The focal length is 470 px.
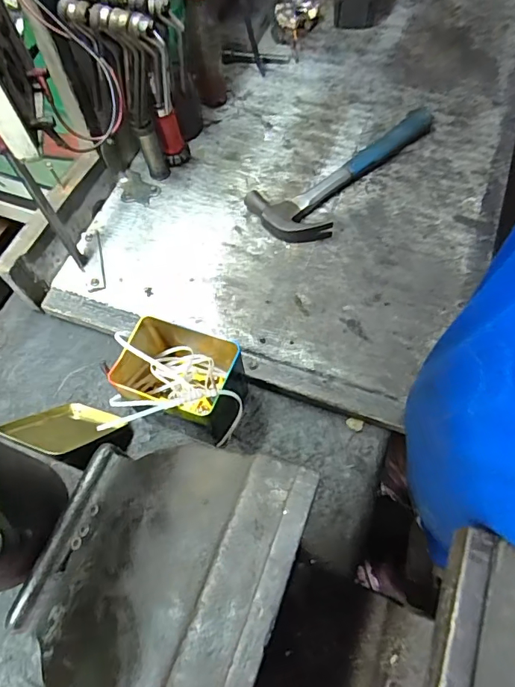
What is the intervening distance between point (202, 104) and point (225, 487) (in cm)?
72.3

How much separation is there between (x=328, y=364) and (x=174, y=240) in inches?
11.85

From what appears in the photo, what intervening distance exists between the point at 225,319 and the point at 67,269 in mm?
252

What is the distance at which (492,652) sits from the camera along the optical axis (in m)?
0.257

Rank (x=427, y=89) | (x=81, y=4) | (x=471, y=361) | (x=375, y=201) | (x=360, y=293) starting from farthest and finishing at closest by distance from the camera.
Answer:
(x=427, y=89), (x=375, y=201), (x=360, y=293), (x=81, y=4), (x=471, y=361)

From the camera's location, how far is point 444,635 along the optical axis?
0.266 m

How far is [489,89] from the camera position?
2.678 feet

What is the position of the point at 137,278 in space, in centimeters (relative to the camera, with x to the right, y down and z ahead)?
(-17.2, -9.4, 67.2)

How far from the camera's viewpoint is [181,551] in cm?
29.9

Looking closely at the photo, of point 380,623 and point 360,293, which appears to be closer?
point 380,623

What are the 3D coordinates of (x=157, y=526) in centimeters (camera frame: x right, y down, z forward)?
(-6.7, 12.3, 31.5)

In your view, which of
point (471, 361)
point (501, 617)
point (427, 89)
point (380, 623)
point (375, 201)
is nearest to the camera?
point (501, 617)

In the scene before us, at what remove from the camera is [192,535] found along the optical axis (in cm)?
30.2

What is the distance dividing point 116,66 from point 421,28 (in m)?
0.642

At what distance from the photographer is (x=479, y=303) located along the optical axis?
0.327 metres

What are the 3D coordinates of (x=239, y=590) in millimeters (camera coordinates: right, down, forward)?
(-10, 147, 278)

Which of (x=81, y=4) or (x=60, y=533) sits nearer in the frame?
(x=60, y=533)

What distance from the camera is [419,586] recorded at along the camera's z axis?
0.614 m

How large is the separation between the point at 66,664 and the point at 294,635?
166 millimetres

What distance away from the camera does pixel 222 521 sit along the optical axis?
0.981 ft

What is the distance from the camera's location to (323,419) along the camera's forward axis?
60.4 centimetres

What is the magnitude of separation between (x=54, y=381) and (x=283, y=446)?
1.085ft

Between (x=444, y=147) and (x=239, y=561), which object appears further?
(x=444, y=147)
